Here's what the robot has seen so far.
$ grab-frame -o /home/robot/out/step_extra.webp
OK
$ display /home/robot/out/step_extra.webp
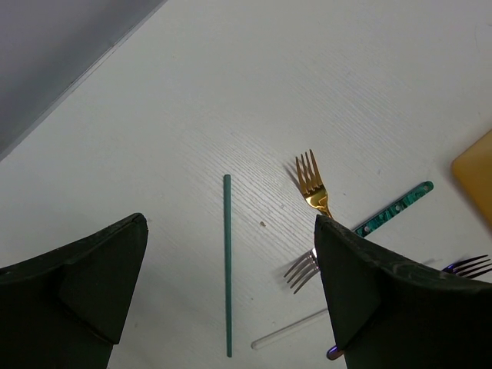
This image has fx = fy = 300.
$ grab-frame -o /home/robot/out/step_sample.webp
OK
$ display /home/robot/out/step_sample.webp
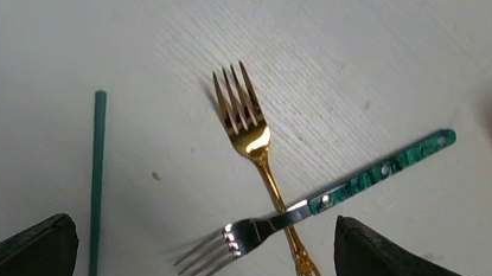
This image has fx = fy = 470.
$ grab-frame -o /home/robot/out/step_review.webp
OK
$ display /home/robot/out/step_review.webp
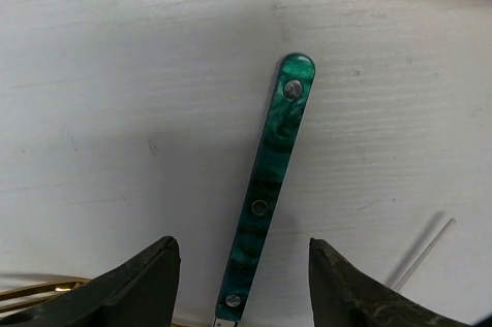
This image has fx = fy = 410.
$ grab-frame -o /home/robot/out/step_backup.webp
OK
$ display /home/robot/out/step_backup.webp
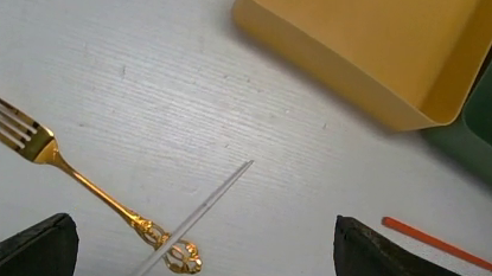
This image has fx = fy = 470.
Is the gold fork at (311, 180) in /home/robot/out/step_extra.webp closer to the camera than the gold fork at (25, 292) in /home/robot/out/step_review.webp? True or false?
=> false
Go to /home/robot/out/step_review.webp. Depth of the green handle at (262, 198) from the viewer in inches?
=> 6.2
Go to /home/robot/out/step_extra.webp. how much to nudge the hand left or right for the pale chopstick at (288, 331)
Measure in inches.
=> 2.2 to the right
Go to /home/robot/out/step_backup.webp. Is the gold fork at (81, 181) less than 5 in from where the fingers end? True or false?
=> false
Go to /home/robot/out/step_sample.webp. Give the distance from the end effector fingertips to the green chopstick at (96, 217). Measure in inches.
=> 7.1
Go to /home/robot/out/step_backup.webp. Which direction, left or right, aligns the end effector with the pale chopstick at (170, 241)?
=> left
